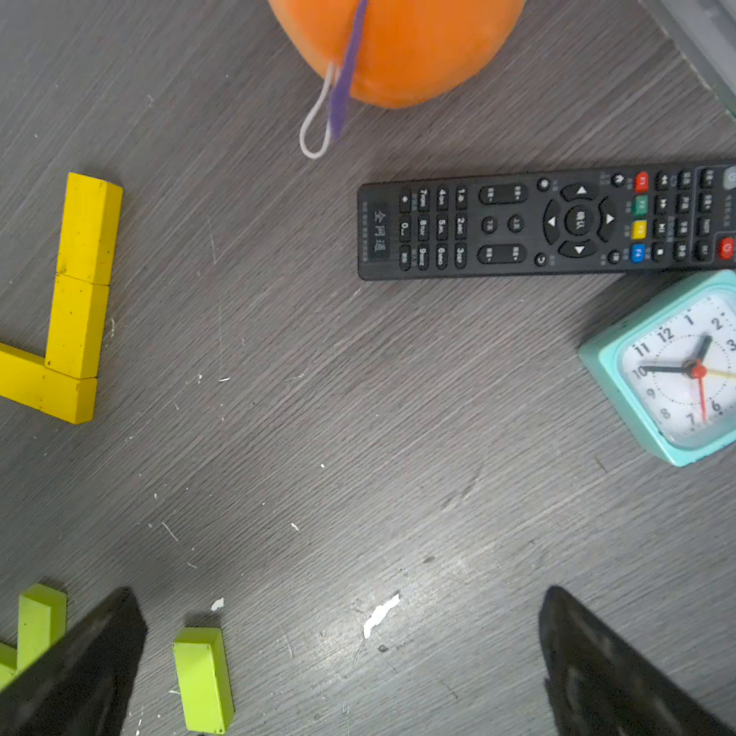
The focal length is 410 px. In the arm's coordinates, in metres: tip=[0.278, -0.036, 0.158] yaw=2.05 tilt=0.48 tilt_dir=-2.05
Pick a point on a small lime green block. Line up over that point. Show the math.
Small lime green block: pixel (202, 665)
Where the gripper would land: (426, 444)
Gap right in the image ≈ -0.145 m
Gap up in the image ≈ -0.149 m
Image right, in the arm's axes = (cos(yaw), sin(yaw)) = (cos(2.05), sin(2.05)) = (-0.461, 0.887)
Image up, in the arm's axes = (-sin(yaw), cos(yaw)) = (-0.887, -0.461)
Move = gap right * image right + gap up * image up = -0.145 * (-0.461, 0.887) + (-0.149) * (-0.887, -0.461) = (0.199, -0.060) m
Target = tip + move = (0.278, -0.036) + (0.199, -0.060) = (0.477, -0.096) m
Length of the move = sqrt(0.199^2 + (-0.060)^2) = 0.208 m
Already lined up (within 0.02 m)? 0.208 >= 0.02, so no
